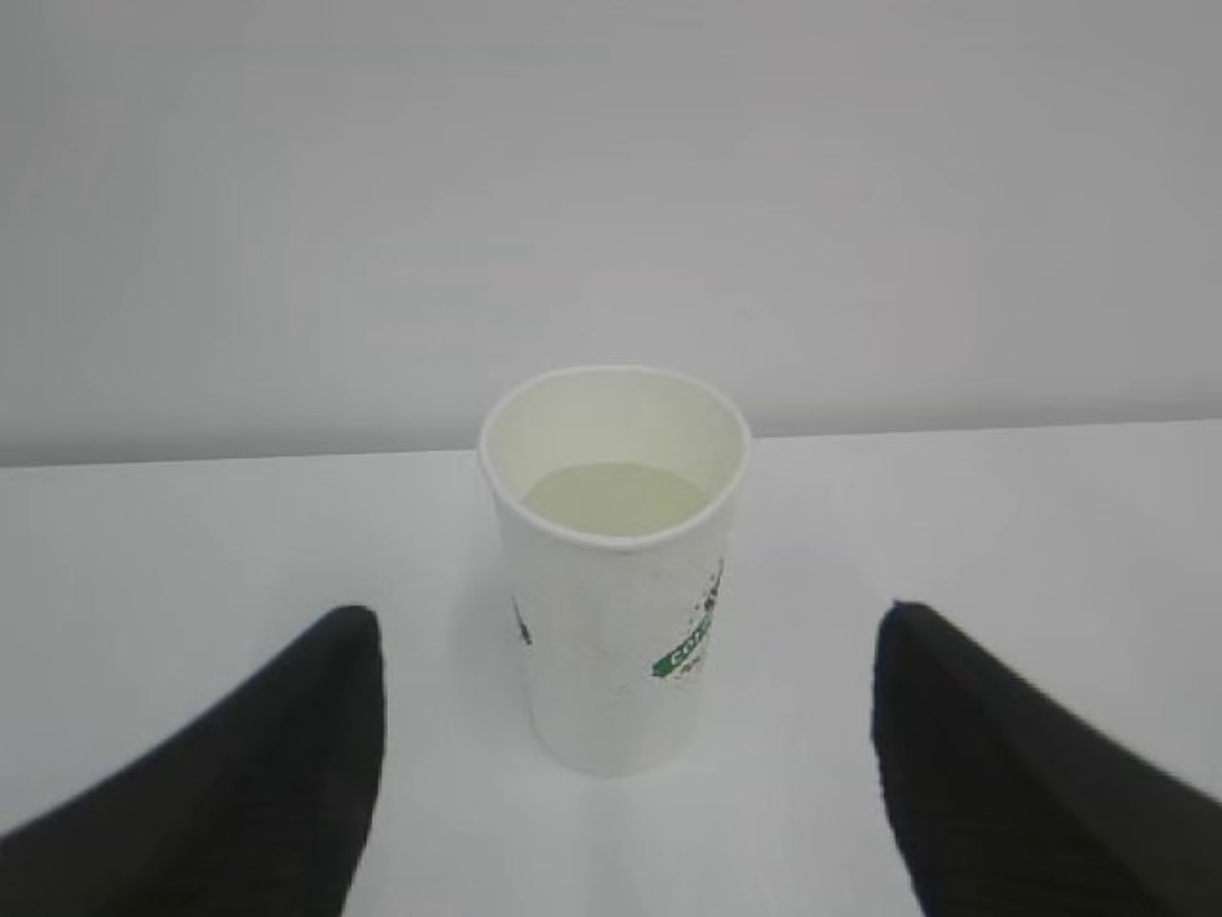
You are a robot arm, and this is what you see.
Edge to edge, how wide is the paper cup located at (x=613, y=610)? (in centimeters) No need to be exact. 6 cm
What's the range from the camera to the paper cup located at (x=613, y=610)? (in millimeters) 250 mm
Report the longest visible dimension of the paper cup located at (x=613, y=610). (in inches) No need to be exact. 5 in
